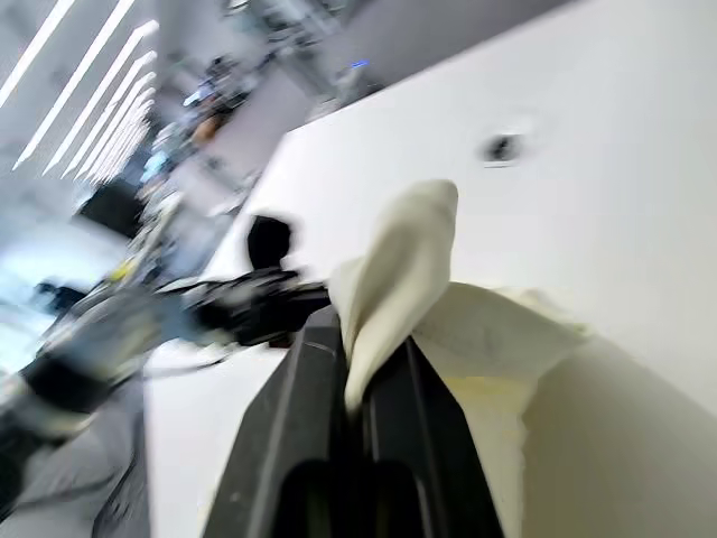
Checking: how far is the point at <323, 354> from my camera right now?
roughly 6 cm
Checking: how far is the point at <407, 272> from my camera right now?
roughly 7 cm
Checking: how far is the point at <266, 396> from my camera right now?
roughly 6 cm
